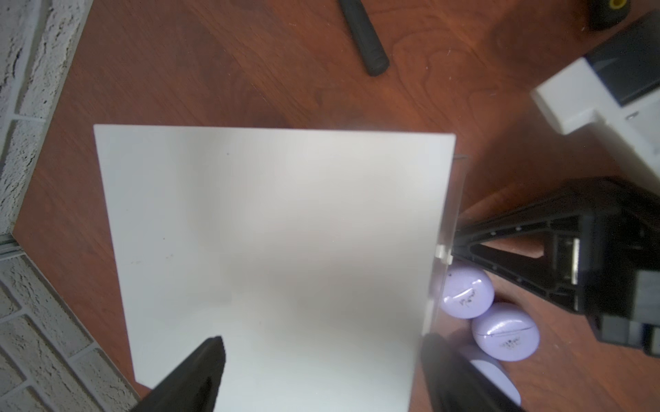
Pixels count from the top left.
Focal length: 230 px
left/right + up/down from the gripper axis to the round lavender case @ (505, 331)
right 158mm, down 93mm

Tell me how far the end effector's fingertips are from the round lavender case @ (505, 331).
197mm

